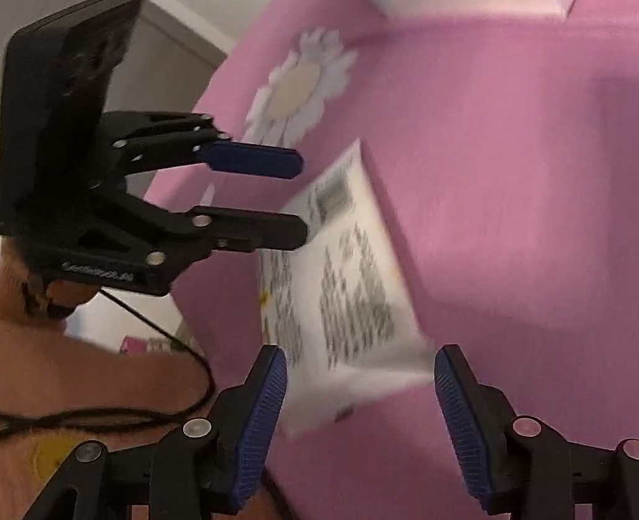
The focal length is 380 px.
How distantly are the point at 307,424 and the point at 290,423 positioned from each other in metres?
0.010

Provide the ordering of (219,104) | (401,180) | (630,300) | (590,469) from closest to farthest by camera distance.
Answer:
(590,469) < (630,300) < (401,180) < (219,104)

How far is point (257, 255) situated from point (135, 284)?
0.098 metres

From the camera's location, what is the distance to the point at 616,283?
0.090 m

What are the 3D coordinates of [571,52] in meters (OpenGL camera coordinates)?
(0.108, 0.092, -0.122)

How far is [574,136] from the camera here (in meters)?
0.114

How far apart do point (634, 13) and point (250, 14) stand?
1158 mm

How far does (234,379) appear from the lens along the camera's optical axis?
0.209 m

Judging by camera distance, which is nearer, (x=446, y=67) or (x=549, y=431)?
(x=549, y=431)

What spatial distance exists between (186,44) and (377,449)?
59.69 inches

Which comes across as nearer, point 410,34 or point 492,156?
point 492,156

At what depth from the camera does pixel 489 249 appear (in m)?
0.127

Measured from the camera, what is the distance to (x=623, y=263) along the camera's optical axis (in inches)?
3.53

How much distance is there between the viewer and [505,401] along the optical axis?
0.265 ft

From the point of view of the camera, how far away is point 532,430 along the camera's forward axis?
68mm

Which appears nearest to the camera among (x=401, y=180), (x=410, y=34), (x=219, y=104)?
(x=401, y=180)

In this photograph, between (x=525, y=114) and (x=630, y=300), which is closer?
(x=630, y=300)

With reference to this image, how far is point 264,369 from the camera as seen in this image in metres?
0.101

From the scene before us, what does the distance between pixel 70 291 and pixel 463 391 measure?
234 mm

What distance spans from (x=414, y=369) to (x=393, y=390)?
0.012 metres

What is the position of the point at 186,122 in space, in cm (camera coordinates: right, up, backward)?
(-8.6, 8.5, -22.1)

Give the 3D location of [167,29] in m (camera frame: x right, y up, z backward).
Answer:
(-0.596, 0.851, -1.171)

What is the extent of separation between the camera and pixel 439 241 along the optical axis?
0.145 metres
